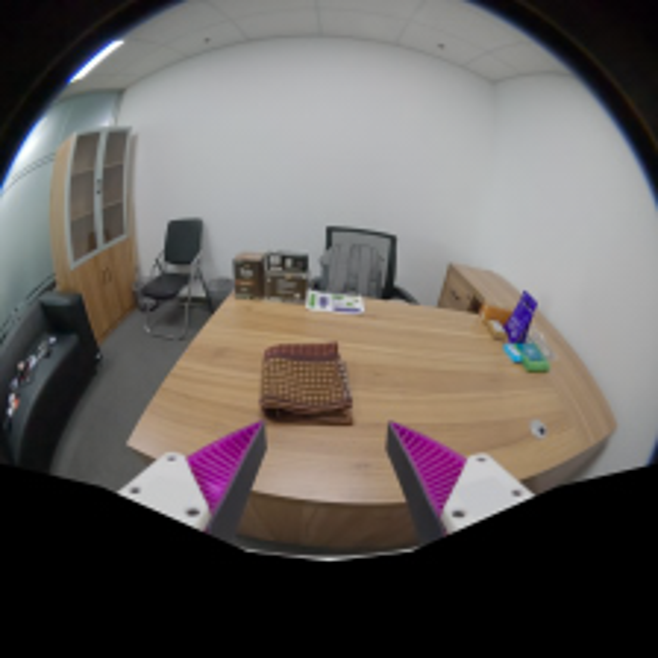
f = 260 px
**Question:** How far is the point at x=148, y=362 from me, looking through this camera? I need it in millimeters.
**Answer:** 1502mm.

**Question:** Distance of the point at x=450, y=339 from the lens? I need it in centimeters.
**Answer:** 77.0cm.

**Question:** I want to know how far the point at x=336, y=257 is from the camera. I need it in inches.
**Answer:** 51.2in.

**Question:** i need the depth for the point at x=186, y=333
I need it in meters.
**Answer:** 1.810m.

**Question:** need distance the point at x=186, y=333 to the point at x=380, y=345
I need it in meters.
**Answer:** 1.681m.

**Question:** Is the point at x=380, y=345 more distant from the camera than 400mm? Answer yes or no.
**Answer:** Yes.

